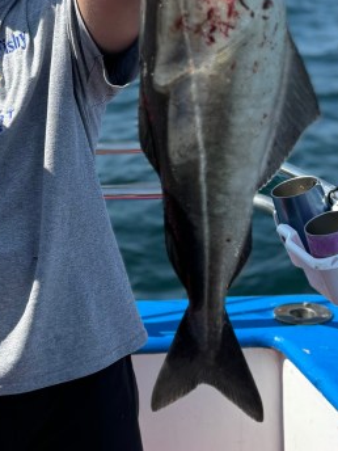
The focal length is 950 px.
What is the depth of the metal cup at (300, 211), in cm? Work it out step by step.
Edge pixels: (306, 176), (306, 246)
Physical size ≈ 21.5 cm
Size in pixels = 246 - 176 = 70 px
Distance = focal length × physical size / size in pixels = 950 × 21.5 / 70 = 291.8 cm
